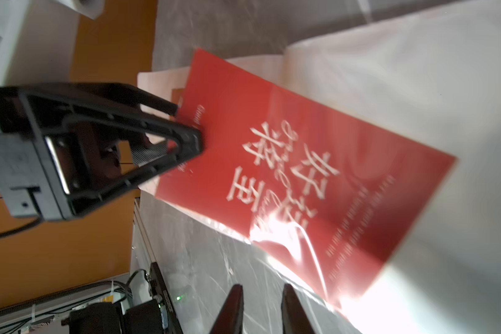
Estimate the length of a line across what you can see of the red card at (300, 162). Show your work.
Actual span ~ 9.4 cm
Endpoints: (264, 250), (325, 106)
Apparent span = sqrt((325 - 264)**2 + (250 - 106)**2) = 156 px
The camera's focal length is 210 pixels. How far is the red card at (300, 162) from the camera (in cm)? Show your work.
Distance = focal length * actual span / apparent span = 210 * 9.4 / 156 = 12.7 cm
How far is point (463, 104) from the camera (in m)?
0.085
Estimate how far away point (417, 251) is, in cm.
9.7
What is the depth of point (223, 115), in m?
0.133
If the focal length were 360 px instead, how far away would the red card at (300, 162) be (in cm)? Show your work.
Distance = focal length * actual span / apparent span = 360 * 9.4 / 156 = 21.7 cm
